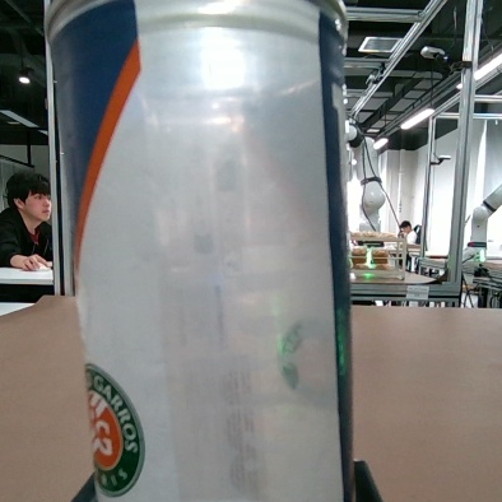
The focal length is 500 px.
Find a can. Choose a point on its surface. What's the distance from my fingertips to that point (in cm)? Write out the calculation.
Where the fingertips would meet: pixel (235, 498), depth ~ 16.4 cm
Can: pixel (201, 108), depth ~ 9.7 cm
Forward = object depth - fingertip depth = 9.7 - 16.4 = -6.7 cm
Right of the fingertips ~ -0.2 cm
Down from the fingertips ~ -10.2 cm
Straight-line distance = sqrt(forward**2 + right**2 + down**2) = sqrt((-6.7)**2 + (-0.2)**2 + (-10.2)**2) = 12.2 cm
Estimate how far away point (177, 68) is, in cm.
9.6
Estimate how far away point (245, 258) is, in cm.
10.2
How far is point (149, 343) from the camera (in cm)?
10.4
